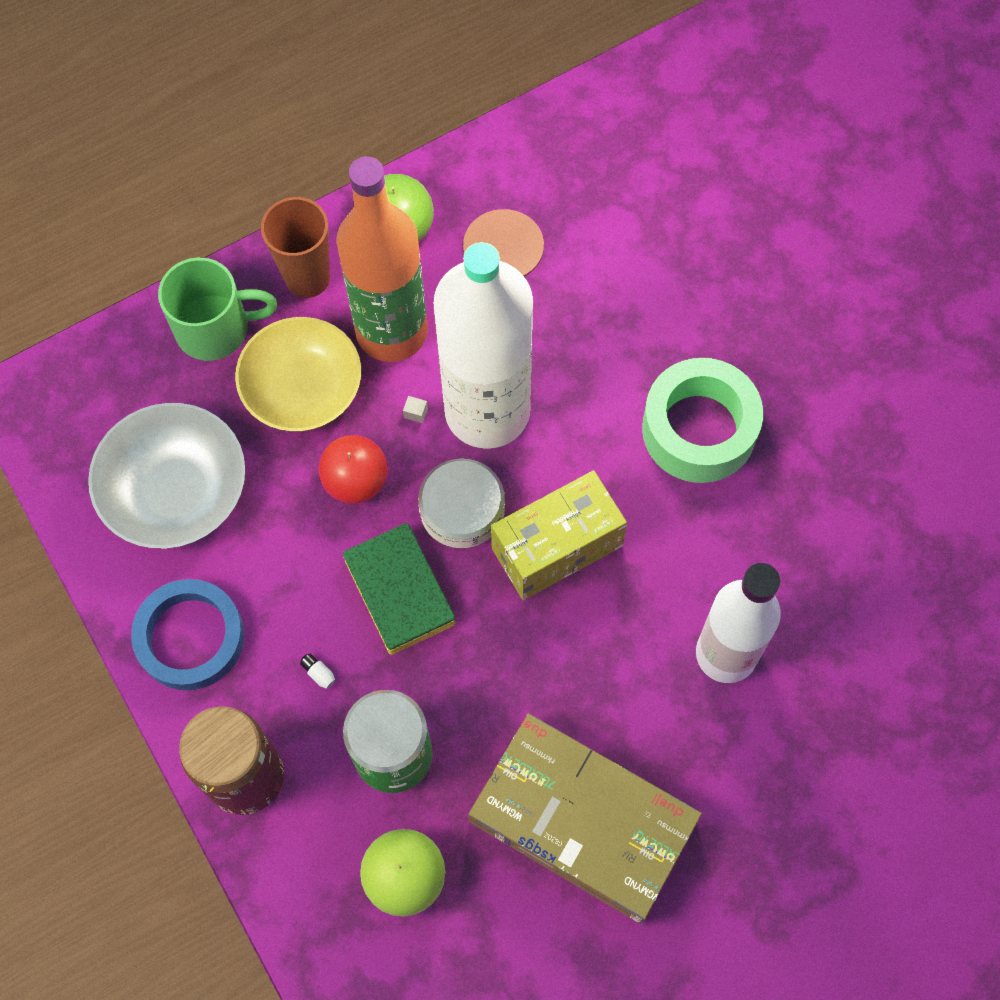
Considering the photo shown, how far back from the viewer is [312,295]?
165.4 centimetres

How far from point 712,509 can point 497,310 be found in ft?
1.145

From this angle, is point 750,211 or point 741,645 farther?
point 750,211

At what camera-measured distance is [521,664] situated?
59.69 inches

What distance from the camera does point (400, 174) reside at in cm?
164.1

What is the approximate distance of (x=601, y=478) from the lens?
1583 mm

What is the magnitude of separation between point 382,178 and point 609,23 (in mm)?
1273

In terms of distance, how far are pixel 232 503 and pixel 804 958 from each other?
2.253 feet

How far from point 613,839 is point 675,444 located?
0.390 metres

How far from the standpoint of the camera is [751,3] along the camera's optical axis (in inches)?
70.31

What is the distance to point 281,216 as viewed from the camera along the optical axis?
1593 millimetres

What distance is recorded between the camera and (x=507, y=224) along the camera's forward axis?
1683 millimetres

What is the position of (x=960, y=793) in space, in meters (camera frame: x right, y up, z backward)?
(0.430, -0.274, -1.469)

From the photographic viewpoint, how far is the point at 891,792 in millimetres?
1470

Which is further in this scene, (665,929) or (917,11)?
(917,11)

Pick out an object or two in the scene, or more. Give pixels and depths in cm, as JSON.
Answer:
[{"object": "bottle", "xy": [485, 348], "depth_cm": 138.1}, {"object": "plug", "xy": [317, 671], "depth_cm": 149.7}]

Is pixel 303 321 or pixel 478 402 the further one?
pixel 303 321

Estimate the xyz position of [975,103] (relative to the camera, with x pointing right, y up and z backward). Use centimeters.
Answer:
(52.5, 43.8, -173.6)
